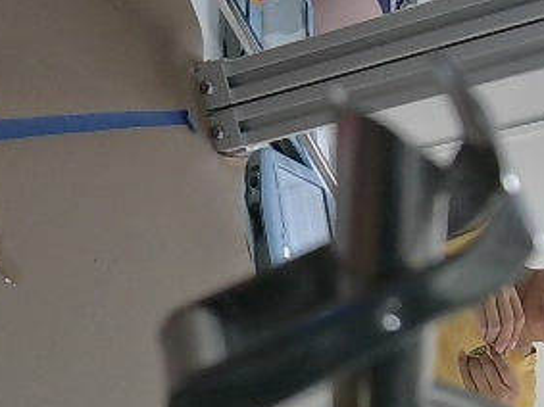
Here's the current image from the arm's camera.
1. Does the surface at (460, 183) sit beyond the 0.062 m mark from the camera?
yes
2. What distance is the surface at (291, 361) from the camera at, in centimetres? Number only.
13.0
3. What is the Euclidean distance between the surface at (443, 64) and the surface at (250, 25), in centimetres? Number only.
45.4
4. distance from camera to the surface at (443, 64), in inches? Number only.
23.2
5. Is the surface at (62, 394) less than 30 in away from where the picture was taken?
yes
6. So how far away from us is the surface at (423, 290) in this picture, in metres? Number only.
0.134
